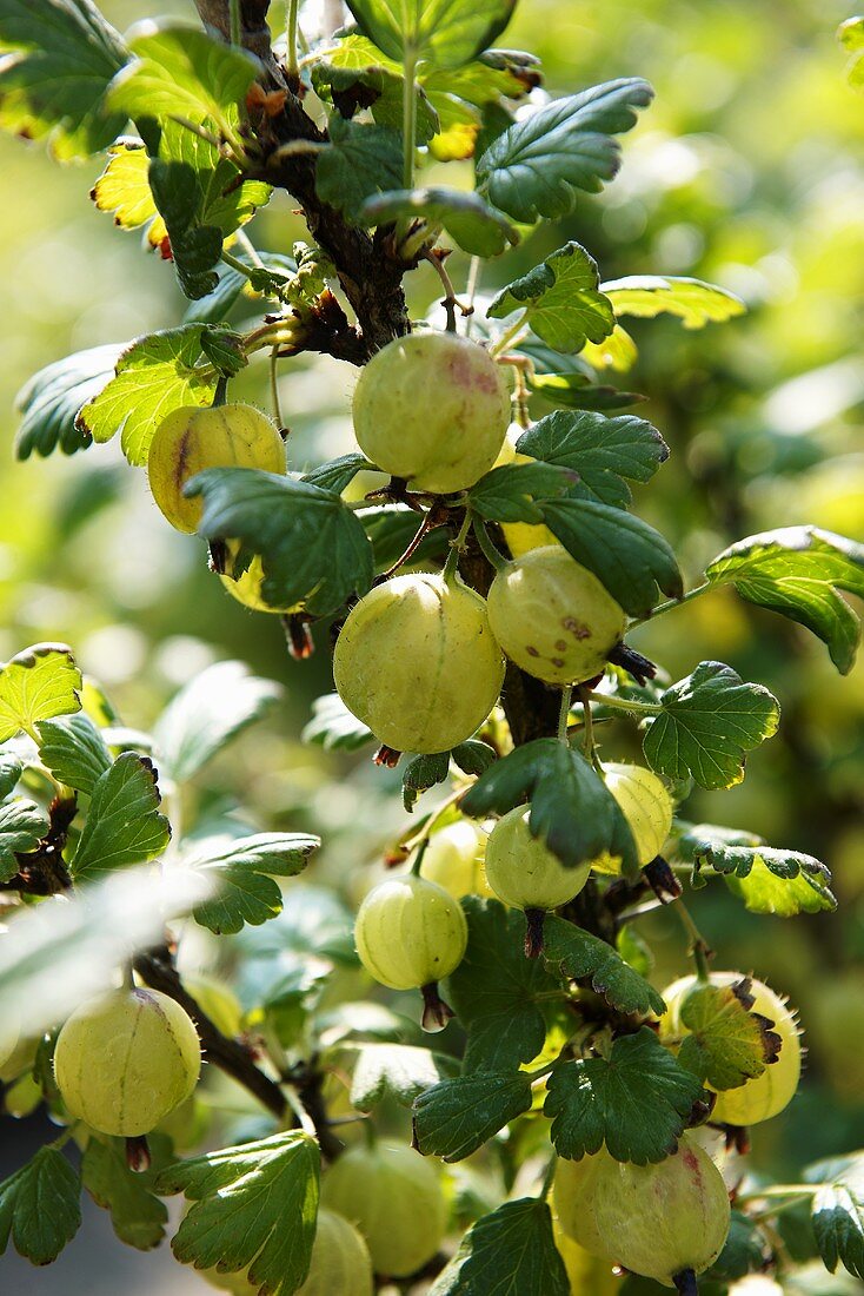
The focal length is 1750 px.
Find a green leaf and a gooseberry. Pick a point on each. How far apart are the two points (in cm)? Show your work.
Green leaf: at (287, 535), depth ≈ 19.0 cm
Gooseberry: at (418, 662), depth ≈ 19.5 cm
Offset across the image ≈ 2.0 cm
Depth offset = 19.5 - 19.0 = 0.5 cm
Total distance = √(offset across the image² + depth offset²) = √(2.0² + 0.5²) = 2.1 cm
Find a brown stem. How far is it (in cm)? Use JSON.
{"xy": [210, 1033], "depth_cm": 24.6}
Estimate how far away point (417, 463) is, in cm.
19.5
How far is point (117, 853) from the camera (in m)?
0.218
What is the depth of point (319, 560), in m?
0.191
